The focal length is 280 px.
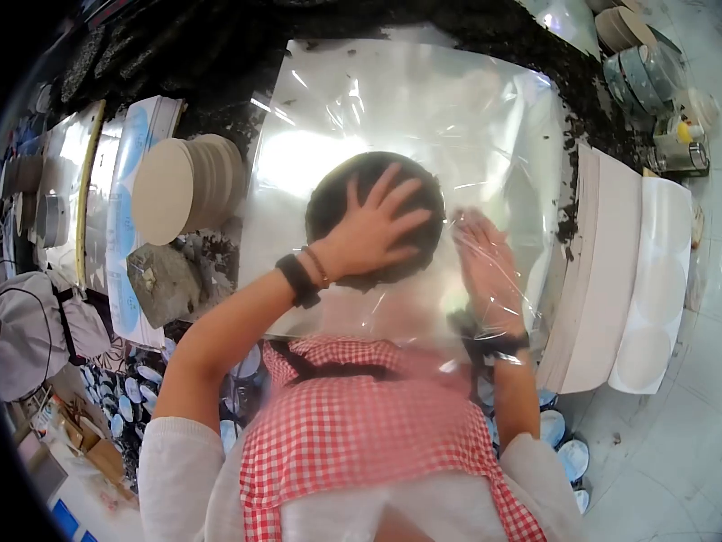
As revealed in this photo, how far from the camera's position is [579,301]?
402 mm

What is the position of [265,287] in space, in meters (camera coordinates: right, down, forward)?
(-0.107, 0.018, 0.295)

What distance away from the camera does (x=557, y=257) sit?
1.356ft

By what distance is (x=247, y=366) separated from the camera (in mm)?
776

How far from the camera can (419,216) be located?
33.5 centimetres

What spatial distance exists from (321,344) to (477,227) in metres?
0.284

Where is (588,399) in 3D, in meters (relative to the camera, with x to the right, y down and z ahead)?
(0.778, 0.460, 0.652)

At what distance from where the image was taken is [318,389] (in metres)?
0.236

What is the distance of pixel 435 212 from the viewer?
1.093 ft

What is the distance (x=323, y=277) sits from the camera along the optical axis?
1.038 feet

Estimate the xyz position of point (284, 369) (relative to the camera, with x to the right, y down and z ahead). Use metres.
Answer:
(-0.119, 0.148, 0.395)

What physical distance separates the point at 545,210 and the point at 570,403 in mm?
810

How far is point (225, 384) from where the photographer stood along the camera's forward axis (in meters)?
0.803

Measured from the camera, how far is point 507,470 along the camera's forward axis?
222 mm
